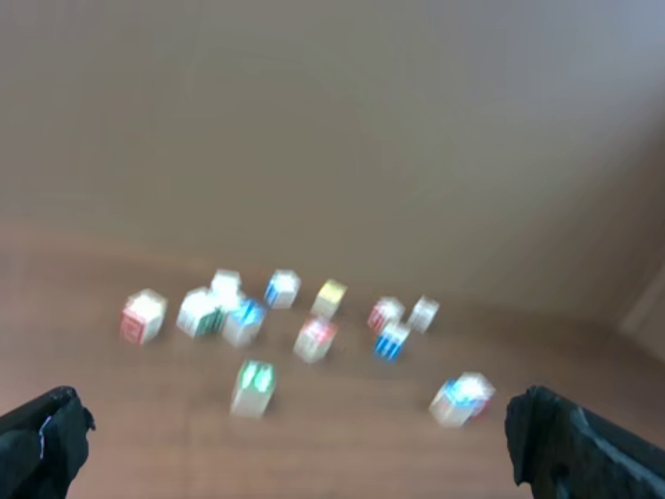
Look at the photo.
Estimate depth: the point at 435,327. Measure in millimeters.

About 703mm.

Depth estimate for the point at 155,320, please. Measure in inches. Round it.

I'd estimate 18in.

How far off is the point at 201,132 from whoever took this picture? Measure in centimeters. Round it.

I'd say 56cm.

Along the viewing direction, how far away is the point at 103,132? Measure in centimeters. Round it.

Somewhere near 53cm.

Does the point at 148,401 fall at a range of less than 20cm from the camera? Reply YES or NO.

NO

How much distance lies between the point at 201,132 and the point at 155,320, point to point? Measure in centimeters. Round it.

About 25cm.

